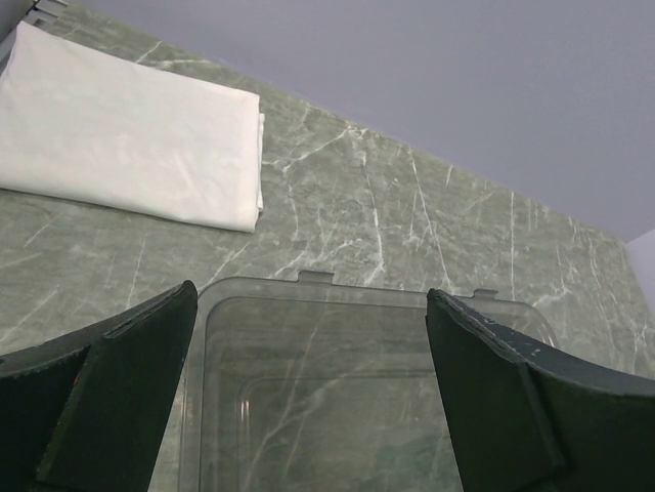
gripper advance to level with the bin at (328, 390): 3 inches
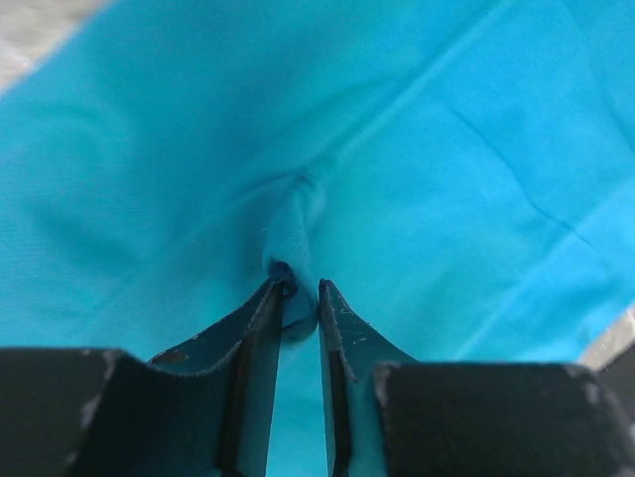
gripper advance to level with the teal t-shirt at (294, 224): 1 inch
